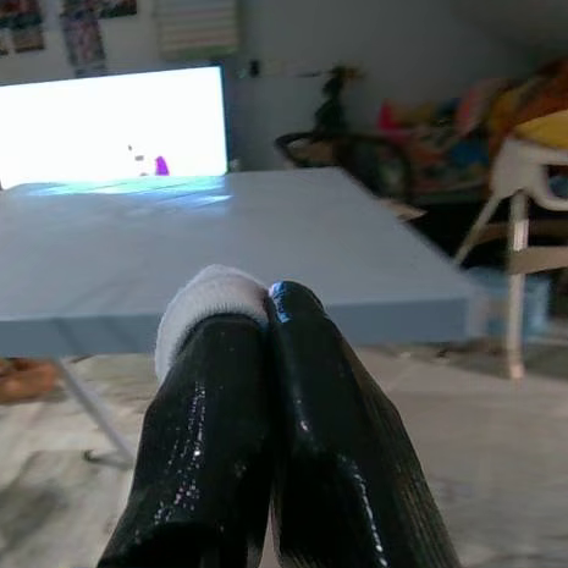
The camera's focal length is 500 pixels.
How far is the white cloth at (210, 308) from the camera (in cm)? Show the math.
True size ≈ 2.2 cm
Edge pixels: (156, 341), (258, 280)
Apparent size = sqrt((258 - 156)^2 + (341 - 280)^2) = 119 px
Distance from the camera = focal length * true size / apparent size = 500 * 2.2 / 119 = 9.2 cm
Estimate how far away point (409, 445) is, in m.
0.068
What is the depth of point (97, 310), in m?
0.471
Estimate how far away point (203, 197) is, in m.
0.873
